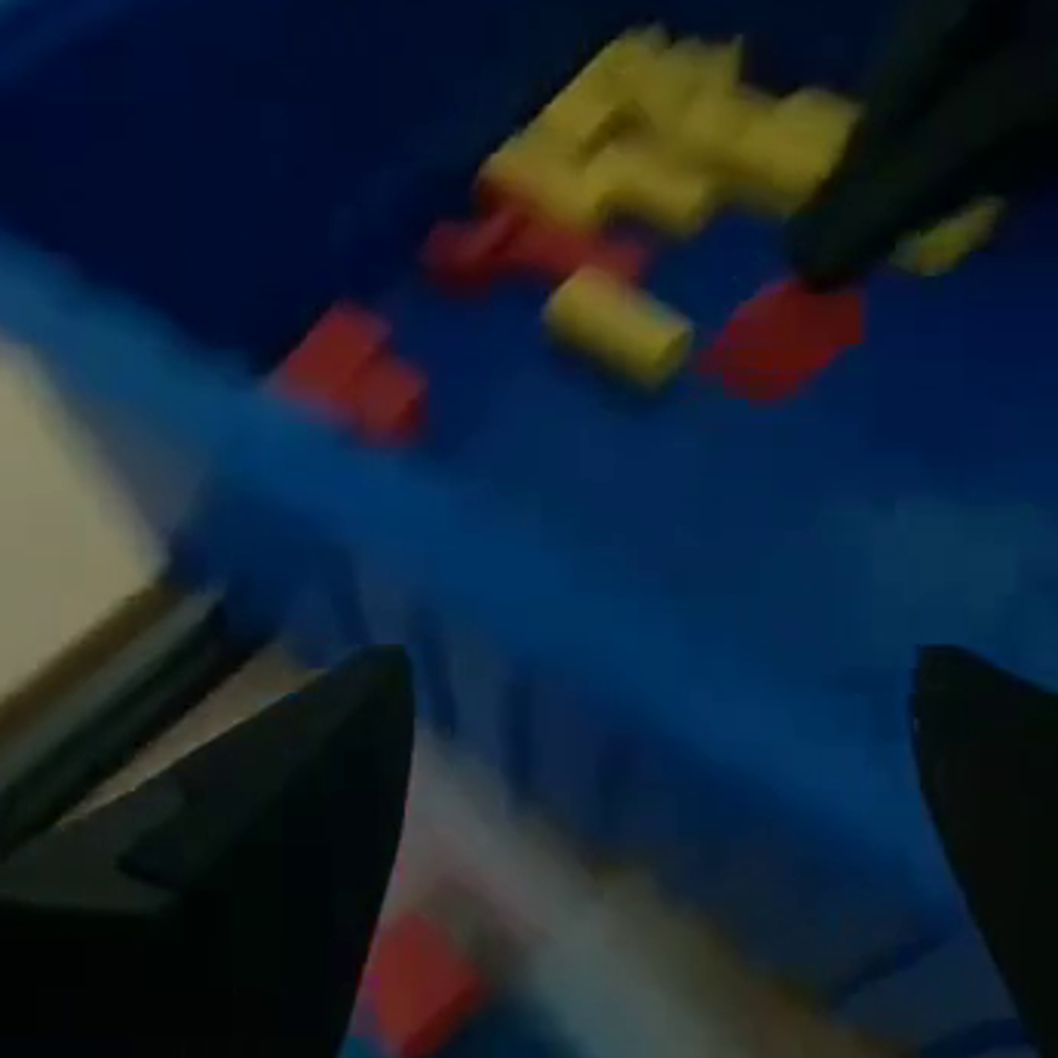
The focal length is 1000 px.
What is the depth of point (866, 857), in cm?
15.9
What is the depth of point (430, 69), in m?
0.432
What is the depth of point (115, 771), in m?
0.382
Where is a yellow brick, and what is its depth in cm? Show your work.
Pixel: (614, 323)
Opposite edges: (555, 290), (682, 364)
Apparent size = √((682 - 555)² + (364 - 290)²) = 147 px
Actual size ≈ 6.9 cm
Depth = focal length × actual size / apparent size = 1000 × 6.9 / 147 = 46.9 cm
